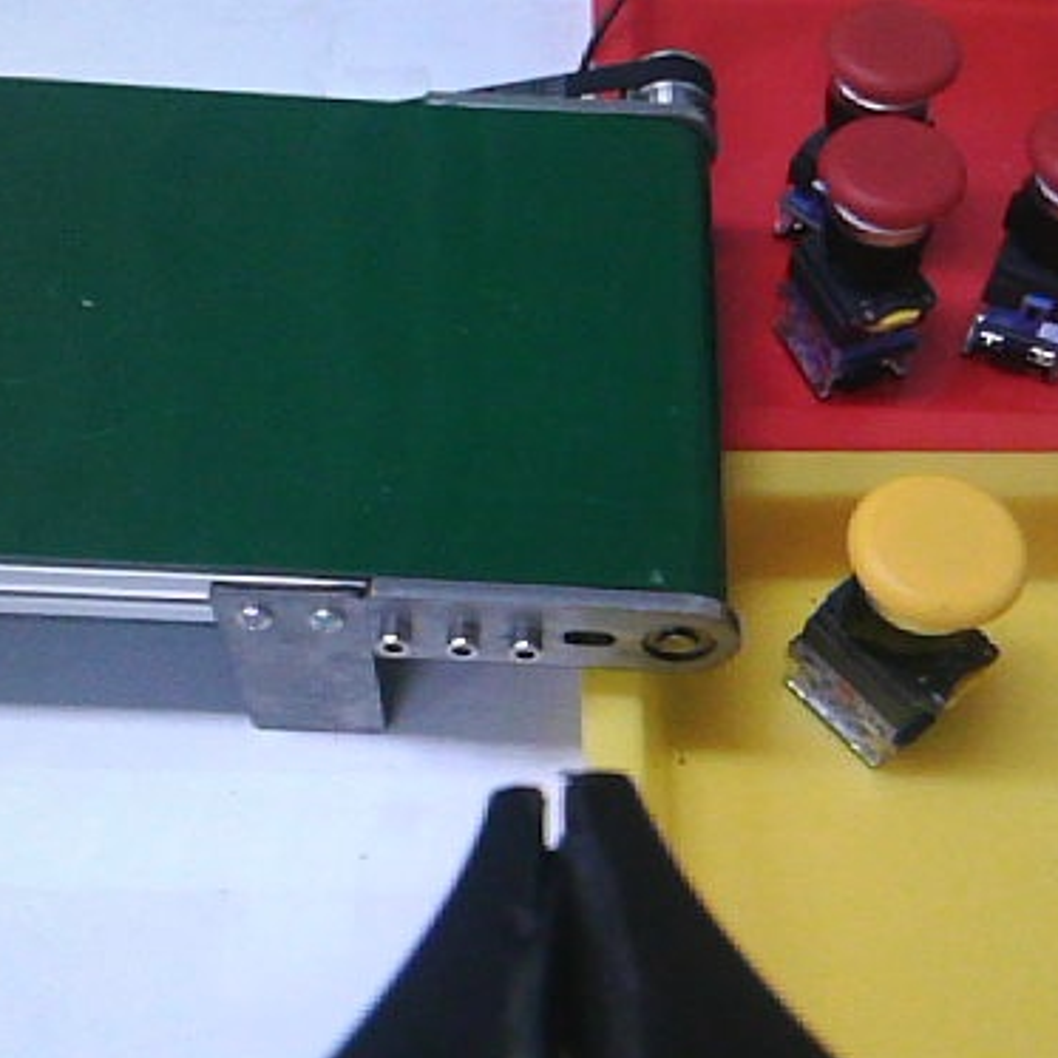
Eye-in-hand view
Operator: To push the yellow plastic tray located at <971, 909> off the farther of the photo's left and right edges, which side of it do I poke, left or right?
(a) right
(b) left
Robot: a
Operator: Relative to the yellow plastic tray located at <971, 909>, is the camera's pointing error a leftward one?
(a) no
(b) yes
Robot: b
